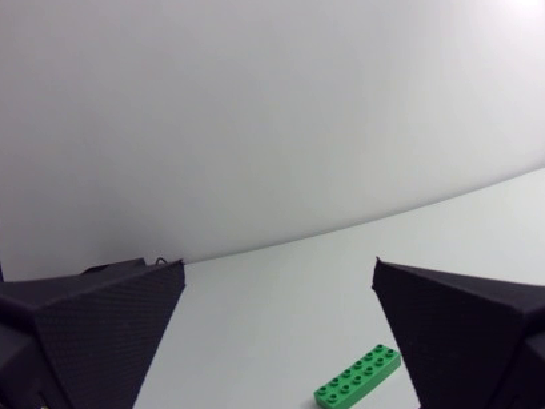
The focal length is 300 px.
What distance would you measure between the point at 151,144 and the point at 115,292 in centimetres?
80.1

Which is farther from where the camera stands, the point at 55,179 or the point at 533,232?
the point at 55,179

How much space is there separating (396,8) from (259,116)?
0.49 m

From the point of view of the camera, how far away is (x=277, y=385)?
0.30 meters

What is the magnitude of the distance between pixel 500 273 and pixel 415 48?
615 mm

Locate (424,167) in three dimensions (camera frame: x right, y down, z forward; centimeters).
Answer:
(41.1, -9.8, 74.3)

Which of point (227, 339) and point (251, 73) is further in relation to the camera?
point (251, 73)

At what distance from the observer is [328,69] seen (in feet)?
2.32

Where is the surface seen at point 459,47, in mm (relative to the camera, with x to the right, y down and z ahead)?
(528, -438, 650)

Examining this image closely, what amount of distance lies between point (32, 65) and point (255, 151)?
0.91 m

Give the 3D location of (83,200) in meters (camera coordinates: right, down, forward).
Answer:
(-0.620, -0.006, 0.853)

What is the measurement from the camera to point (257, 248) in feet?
2.76

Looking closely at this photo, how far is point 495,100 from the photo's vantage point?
67.3cm

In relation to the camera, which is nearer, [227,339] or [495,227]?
[227,339]

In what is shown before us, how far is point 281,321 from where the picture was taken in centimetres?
44.3

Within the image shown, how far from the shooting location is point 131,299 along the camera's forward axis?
7.8cm

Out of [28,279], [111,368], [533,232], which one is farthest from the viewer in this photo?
[28,279]

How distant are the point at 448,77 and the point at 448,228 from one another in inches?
16.83

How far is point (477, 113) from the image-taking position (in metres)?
0.69

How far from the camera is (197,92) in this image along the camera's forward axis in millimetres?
747

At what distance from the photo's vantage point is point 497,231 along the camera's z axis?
465 mm

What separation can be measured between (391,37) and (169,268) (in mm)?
810

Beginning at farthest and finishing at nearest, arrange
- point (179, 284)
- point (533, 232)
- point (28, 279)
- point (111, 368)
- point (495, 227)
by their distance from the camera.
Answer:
1. point (28, 279)
2. point (495, 227)
3. point (533, 232)
4. point (179, 284)
5. point (111, 368)
